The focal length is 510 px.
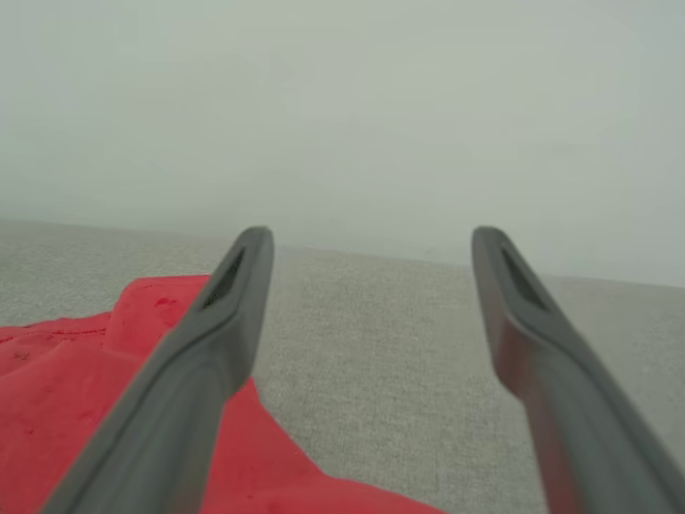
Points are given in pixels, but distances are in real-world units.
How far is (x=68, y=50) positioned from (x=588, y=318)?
0.678 m

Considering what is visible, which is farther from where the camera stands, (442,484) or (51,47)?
(51,47)

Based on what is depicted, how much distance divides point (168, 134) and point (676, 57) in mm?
614

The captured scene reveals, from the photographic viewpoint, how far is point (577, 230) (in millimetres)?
619

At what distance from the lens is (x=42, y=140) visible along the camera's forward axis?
71.2 cm

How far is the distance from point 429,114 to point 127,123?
0.400 metres

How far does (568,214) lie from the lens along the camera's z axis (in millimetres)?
612

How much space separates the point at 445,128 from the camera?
0.591 m

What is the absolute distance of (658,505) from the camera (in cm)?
5.8

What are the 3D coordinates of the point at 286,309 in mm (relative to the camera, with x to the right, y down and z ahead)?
(-41, 39, 383)

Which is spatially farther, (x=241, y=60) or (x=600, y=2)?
(x=241, y=60)

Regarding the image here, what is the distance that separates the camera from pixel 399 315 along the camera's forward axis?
1.247 feet

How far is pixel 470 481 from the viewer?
0.850 feet

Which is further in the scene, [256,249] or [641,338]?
[641,338]

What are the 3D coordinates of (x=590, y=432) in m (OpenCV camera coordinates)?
(0.033, 0.023, 0.067)

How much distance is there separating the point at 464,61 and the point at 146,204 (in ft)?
1.563

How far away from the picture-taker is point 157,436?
69 millimetres
